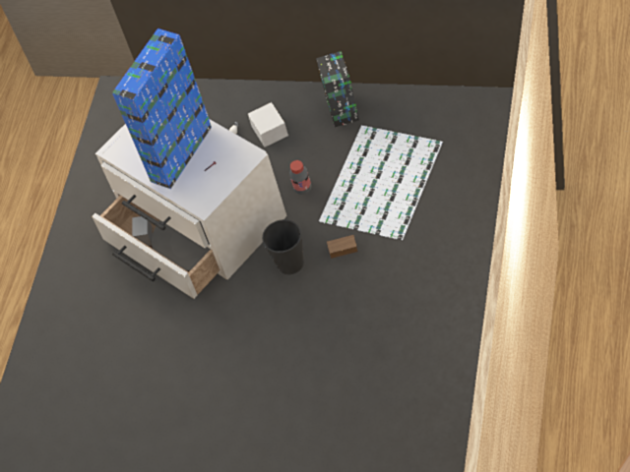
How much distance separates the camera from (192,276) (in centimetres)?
336.1

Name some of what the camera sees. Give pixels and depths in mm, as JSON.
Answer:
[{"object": "bottle", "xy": [299, 178], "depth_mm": 3496}, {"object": "box", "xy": [162, 108], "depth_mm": 3168}]

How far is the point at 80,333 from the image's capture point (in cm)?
342.4

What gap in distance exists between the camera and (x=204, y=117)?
3.346 m

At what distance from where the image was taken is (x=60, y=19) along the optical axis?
463.5 cm

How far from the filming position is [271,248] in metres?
3.400

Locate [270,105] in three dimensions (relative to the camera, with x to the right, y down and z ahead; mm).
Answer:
(-111, -323, 3653)

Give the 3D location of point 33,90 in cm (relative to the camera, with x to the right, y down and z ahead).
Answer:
(-92.9, -48.0, 487.5)

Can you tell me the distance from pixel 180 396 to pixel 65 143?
165.9cm

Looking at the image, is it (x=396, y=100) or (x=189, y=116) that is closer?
(x=189, y=116)

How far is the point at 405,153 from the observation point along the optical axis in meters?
3.565

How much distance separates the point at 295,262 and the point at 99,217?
480 mm

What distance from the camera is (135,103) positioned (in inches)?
120.57

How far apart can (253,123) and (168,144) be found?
1.434ft

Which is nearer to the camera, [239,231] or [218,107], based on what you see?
[239,231]

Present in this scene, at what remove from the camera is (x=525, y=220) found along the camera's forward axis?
3.148 meters

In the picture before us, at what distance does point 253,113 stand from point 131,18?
0.565 meters

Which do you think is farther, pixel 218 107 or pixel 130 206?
pixel 218 107
